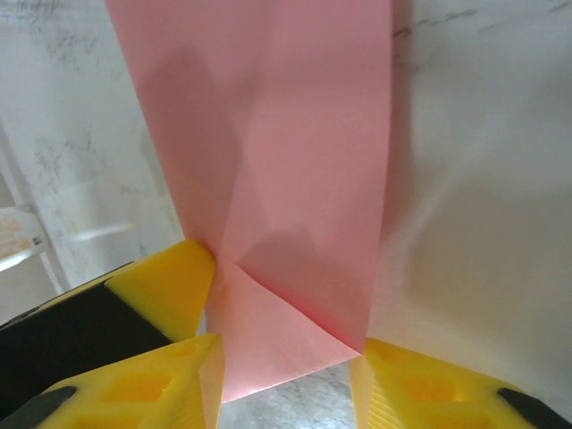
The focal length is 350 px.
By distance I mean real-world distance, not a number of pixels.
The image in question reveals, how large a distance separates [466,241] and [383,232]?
1.8 cm

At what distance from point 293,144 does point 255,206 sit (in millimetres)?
28

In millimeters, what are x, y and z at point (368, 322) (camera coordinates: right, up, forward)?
(22, -28, 94)

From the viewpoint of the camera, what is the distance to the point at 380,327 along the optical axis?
9.3cm

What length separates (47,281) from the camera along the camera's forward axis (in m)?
0.60

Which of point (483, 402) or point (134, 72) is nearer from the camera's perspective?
point (483, 402)

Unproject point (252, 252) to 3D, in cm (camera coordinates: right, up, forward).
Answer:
(-1.1, -1.2, 12.1)

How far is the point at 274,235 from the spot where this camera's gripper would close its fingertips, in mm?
34

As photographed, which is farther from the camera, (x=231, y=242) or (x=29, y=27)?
(x=29, y=27)

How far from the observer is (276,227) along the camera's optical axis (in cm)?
10.7

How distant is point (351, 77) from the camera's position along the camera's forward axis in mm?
73

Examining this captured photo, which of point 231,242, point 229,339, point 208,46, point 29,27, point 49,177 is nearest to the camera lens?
point 208,46

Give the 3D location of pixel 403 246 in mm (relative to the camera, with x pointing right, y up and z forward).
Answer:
(26, -6, 79)

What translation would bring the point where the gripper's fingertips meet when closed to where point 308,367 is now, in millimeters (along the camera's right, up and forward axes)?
(7, -15, 26)

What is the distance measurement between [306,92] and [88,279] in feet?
1.10

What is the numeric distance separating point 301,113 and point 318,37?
0.056 ft

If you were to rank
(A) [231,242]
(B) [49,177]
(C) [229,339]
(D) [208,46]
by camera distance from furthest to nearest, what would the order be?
(B) [49,177] > (C) [229,339] > (A) [231,242] > (D) [208,46]

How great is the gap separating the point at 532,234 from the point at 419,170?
0.02 meters

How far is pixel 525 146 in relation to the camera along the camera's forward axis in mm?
56

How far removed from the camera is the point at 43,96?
23.6 centimetres

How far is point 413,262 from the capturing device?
78 millimetres

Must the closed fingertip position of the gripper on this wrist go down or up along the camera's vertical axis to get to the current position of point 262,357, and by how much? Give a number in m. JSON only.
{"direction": "down", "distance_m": 0.020}

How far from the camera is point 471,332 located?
0.07m

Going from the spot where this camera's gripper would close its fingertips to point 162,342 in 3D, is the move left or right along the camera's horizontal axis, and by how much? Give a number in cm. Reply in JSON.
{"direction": "left", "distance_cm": 3.9}

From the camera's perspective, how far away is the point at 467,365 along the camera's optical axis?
0.08 meters

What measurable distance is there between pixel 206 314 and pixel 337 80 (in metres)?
0.12
